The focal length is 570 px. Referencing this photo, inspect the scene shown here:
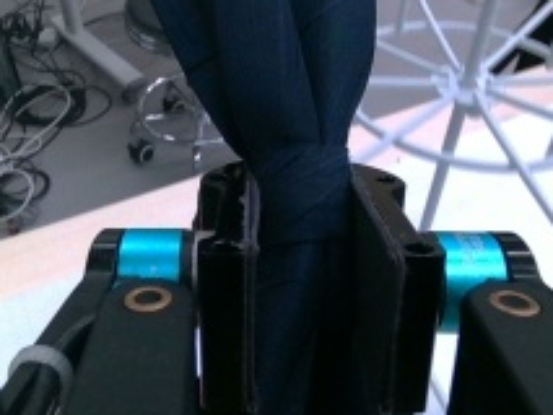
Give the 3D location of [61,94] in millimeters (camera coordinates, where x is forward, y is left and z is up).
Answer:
(1595, 630, 330)

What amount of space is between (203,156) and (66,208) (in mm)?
369

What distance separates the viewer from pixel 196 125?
4.838 ft

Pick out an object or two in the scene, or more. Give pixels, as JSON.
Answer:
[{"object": "navy bow tie", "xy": [271, 42]}]

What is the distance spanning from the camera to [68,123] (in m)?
1.55

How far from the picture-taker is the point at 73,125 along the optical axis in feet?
5.08

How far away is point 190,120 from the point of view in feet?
4.88

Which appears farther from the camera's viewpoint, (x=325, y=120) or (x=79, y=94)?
(x=79, y=94)

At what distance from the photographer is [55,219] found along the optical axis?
1.31 metres

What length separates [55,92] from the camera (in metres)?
1.60

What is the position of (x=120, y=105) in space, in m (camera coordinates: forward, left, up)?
(1.618, 0.459, 0.301)

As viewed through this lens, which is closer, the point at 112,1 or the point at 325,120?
the point at 325,120

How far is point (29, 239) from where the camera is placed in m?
0.44

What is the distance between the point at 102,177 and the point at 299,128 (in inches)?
55.39

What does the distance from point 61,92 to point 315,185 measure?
167.7cm

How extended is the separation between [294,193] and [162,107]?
1.50 metres

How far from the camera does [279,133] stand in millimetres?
80

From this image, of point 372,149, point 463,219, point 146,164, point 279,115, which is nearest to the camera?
point 279,115
